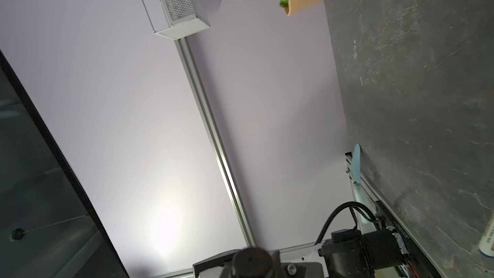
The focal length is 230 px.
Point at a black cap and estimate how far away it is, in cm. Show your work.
Position in the image: (253, 274)
Opposite edges: (231, 271), (273, 271)
Size in the image = 273 - 231 = 42 px
Actual size: about 1.1 cm
Distance from the camera = focal length * actual size / size in the image = 230 * 1.1 / 42 = 6.0 cm
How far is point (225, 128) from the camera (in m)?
0.73
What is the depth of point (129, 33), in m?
0.66
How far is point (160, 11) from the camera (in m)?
0.48
